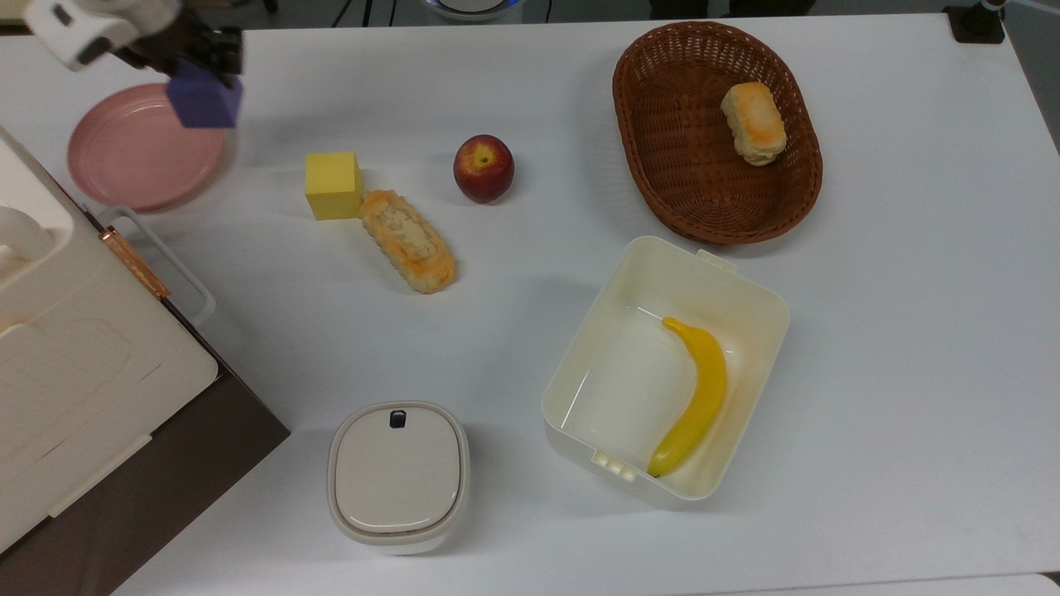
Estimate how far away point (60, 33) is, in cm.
62.2
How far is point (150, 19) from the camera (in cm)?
63.9
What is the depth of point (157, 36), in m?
0.674
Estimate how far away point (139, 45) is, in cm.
68.4
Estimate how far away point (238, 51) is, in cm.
74.7
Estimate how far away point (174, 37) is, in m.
0.691
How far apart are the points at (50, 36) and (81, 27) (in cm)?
3.0
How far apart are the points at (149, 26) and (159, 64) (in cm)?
13.4
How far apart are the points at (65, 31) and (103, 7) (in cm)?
4.7
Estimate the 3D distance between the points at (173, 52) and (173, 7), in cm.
6.3
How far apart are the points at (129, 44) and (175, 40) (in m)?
0.039
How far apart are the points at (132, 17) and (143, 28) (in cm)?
2.0
